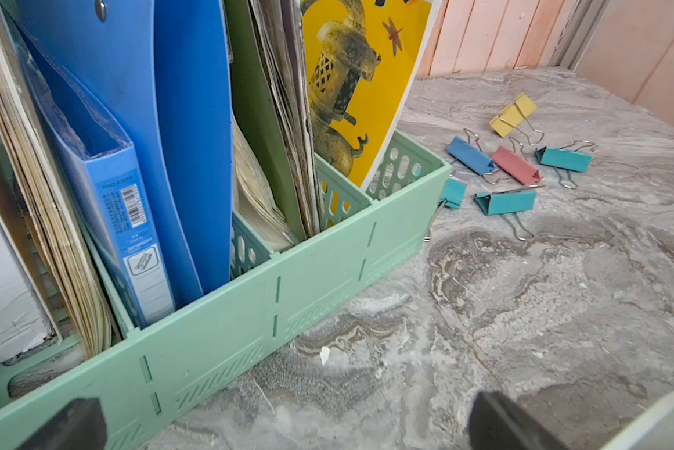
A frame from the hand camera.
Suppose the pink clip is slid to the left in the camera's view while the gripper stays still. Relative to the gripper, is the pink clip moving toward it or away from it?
toward it
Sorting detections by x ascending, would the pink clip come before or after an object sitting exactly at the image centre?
after
